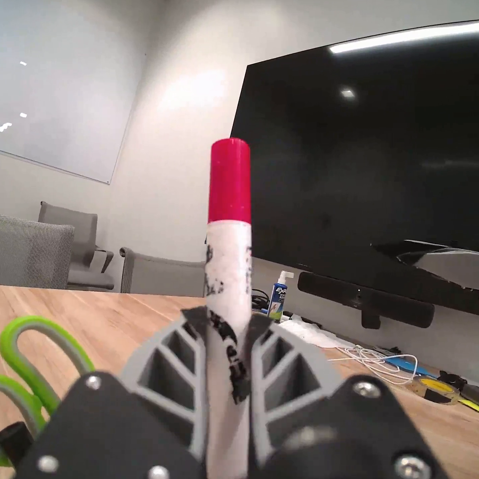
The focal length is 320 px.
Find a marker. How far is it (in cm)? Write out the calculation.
Position in the image: (225, 273)
Edges: (209, 316), (250, 316)
Span in the image = 250 - 209 = 41 px
Real span ~ 1.5 cm
Depth = focal length * real span / span in the image = 320 * 1.5 / 41 = 11.7 cm
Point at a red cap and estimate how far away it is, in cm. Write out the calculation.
Position in the image: (231, 153)
Edges: (209, 179), (250, 180)
Span in the image = sqrt((250 - 209)**2 + (180 - 179)**2) = 41 px
Real span ~ 1.5 cm
Depth = focal length * real span / span in the image = 320 * 1.5 / 41 = 11.7 cm
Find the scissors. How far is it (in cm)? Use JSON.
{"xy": [44, 397], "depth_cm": 14.7}
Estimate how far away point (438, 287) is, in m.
0.903
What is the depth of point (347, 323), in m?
1.202
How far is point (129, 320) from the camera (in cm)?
77.9
